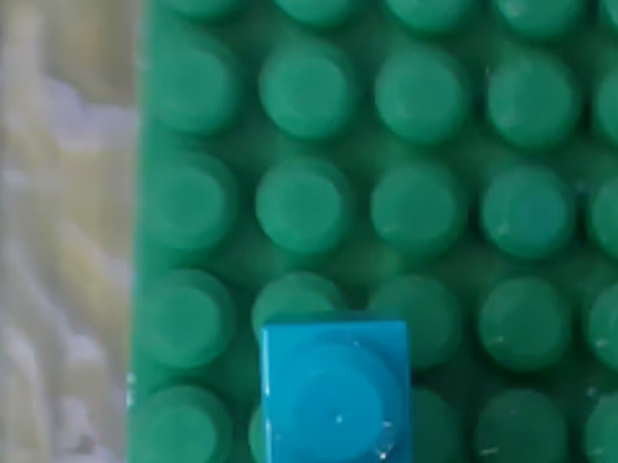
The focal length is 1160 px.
Question: What's the distance to point x=117, y=148 from the camera position? Use inches.
Answer: Estimated at 14.8 inches.

Question: Checking: how far is point x=427, y=146 from point x=505, y=342? Use inches.
Answer: Roughly 2.3 inches.

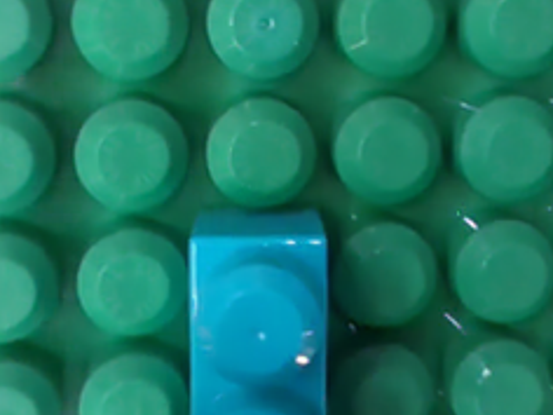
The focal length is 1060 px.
Question: What's the distance to point x=153, y=1 from the camera position? Use inches.
Answer: Estimated at 6.2 inches.

Question: Checking: how far is point x=437, y=97 from point x=134, y=277? Use inches.
Answer: Roughly 2.2 inches.

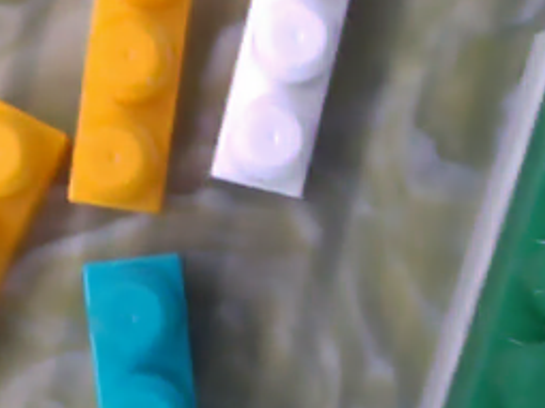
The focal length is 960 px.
Question: What's the distance to point x=184, y=246 from the camera position? Use inches.
Answer: Estimated at 13.4 inches.

Question: Checking: how far is point x=456, y=41 from point x=54, y=97? Use inches.
Answer: Roughly 5.6 inches.

